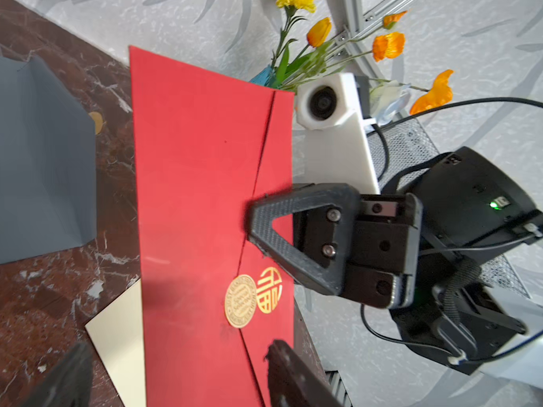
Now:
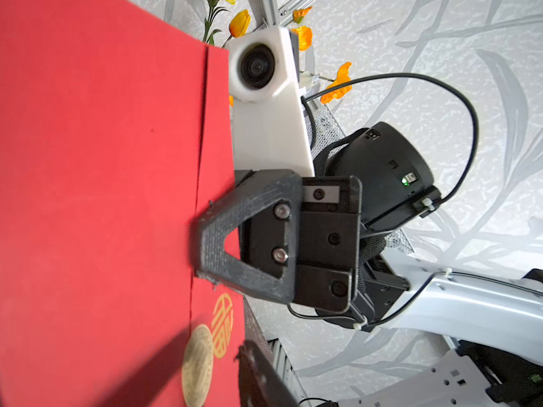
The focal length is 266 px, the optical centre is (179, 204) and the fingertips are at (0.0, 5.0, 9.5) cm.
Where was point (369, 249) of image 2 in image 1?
[459, 276]
